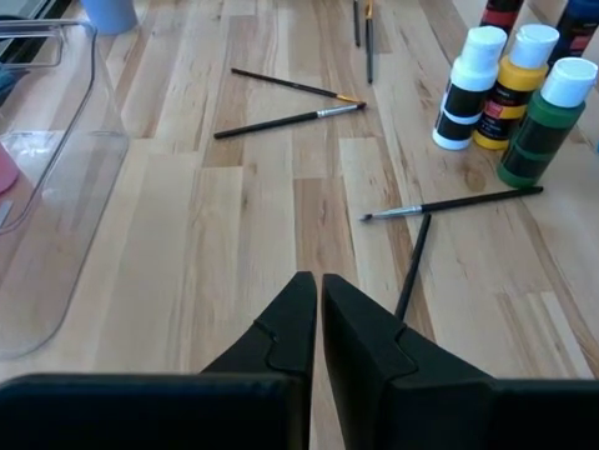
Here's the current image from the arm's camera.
(1) Depth estimate for the spot at pixel (559,216), please. (in centimeters)
Solution: About 32.1 centimeters.
(2) is the spot at pixel (209,326) behind the spot at pixel (598,136) depth-wise
Yes or no?
Solution: No.
(3) Tell me the distance from the viewpoint to the spot at pixel (214,324). (in centimeters)
Solution: About 27.0 centimeters.
(4) I'd like the distance from the camera to the spot at pixel (238,91). (in centimeters)
Solution: About 43.3 centimeters.
(5) camera to the spot at pixel (461,124) distance pls
(in centimeters)
Solution: About 34.6 centimeters.
(6) Checking: how far is the spot at pixel (102,194) from my camera right now? (in centimeters)
Solution: About 34.4 centimeters.
